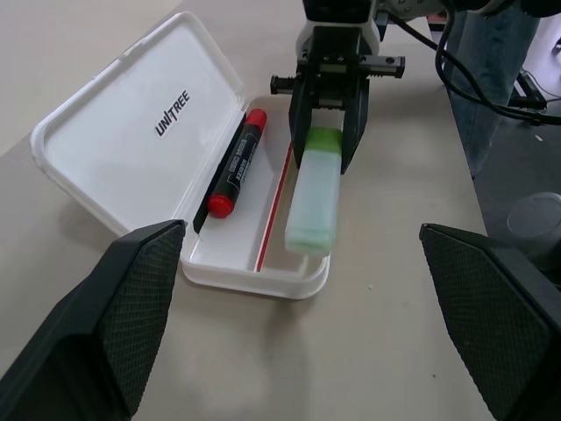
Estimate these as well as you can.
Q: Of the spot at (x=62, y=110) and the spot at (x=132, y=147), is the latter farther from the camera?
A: yes
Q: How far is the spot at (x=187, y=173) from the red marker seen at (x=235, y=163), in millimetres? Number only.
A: 36
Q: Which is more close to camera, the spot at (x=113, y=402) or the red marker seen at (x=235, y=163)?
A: spot at (x=113, y=402)
